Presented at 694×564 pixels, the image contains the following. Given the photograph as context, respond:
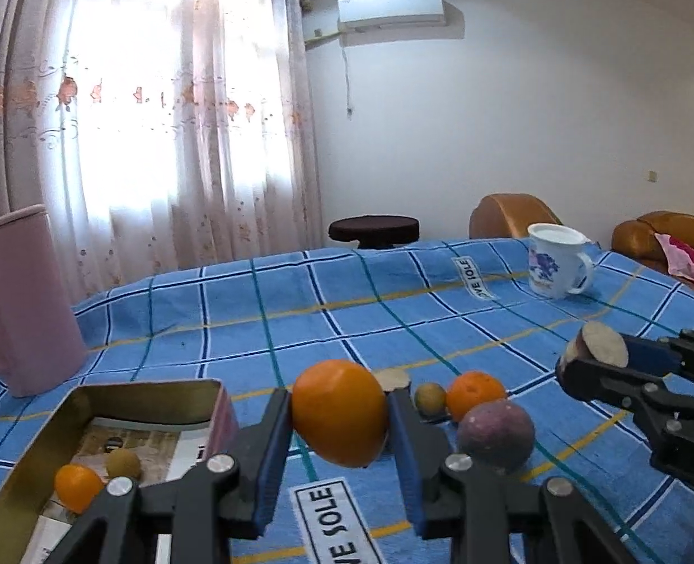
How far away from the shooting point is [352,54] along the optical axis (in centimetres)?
228.5

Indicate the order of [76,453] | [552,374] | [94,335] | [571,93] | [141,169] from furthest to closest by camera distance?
[571,93] → [141,169] → [94,335] → [552,374] → [76,453]

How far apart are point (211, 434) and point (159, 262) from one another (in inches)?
48.38

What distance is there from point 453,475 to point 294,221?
88.23 inches

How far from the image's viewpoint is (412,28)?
81.78 inches

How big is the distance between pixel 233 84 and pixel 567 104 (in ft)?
7.720

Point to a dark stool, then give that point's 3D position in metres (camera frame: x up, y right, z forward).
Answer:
[373, 228], at (0.336, 0.166, 2.127)

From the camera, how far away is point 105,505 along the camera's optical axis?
0.050 metres

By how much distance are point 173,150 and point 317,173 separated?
138.6cm

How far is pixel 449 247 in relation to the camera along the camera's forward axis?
21.08 inches

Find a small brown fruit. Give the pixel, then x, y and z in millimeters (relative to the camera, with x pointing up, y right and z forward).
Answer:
(123, 461), at (-119, -154, 173)

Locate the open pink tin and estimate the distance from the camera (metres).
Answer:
(156,396), 0.225 metres

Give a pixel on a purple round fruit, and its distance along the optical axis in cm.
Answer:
(495,433), 16.8 cm

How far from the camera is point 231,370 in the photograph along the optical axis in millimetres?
322

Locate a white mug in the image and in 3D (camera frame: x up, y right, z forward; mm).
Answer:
[556,267], at (27, 308, 436)

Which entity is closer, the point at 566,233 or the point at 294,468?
the point at 294,468

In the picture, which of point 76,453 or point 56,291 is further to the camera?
point 56,291

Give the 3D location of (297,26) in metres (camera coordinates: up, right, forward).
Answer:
(1.962, -0.357, 2.055)

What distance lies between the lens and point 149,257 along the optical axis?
114.2 cm

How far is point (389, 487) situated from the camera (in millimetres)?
182

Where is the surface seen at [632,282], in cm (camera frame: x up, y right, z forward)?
(1.2, 43.8, 39.1)

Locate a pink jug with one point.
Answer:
(11,299)

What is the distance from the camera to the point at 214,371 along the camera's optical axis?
0.317 meters
